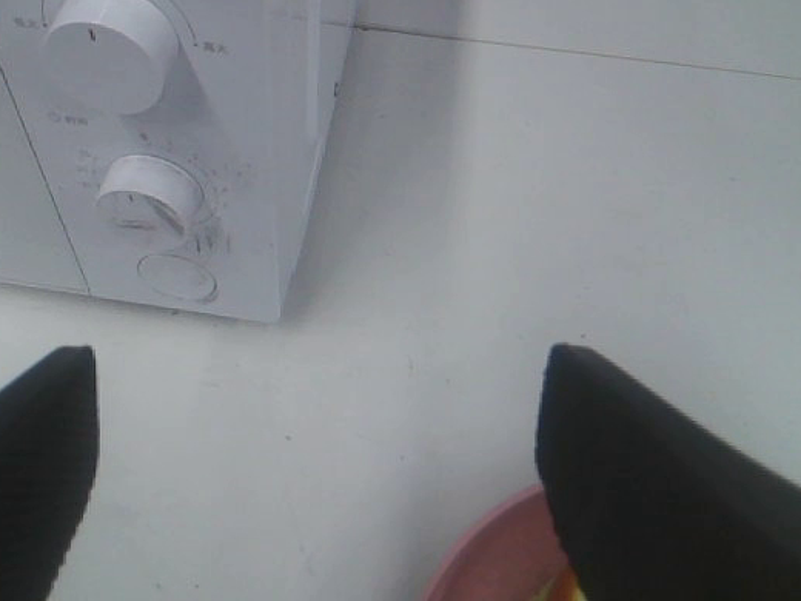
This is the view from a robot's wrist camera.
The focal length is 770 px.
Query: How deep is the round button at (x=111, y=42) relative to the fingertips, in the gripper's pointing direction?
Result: 125 millimetres along the approach axis.
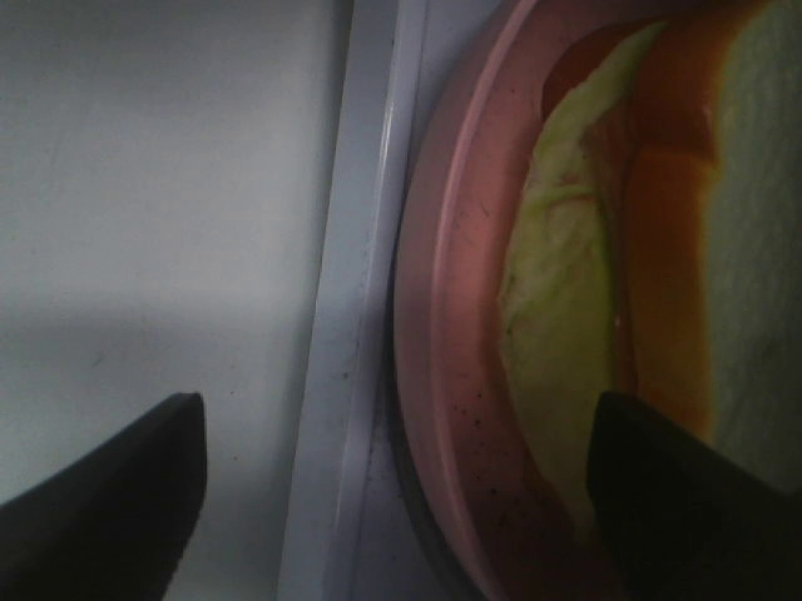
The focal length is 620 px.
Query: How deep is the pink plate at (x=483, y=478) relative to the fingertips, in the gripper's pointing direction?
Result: 28 millimetres along the approach axis.
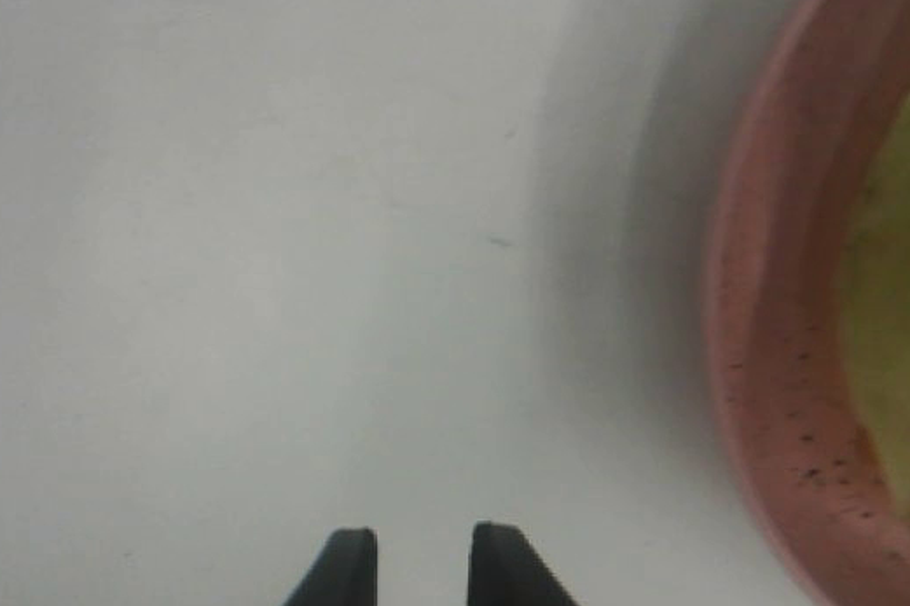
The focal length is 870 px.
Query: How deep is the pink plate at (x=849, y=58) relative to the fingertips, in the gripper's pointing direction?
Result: 102 millimetres along the approach axis.
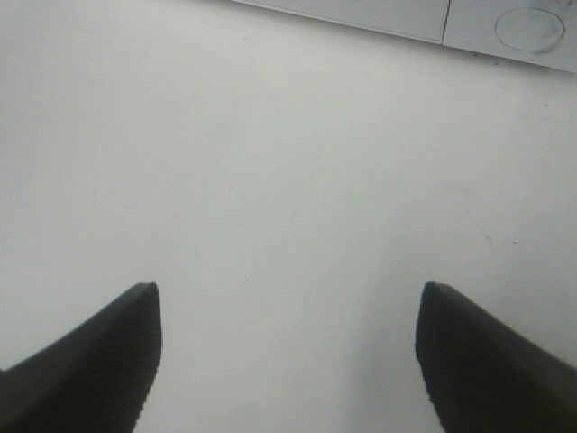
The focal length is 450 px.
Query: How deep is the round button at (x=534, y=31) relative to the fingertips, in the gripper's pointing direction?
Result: 173 millimetres along the approach axis.
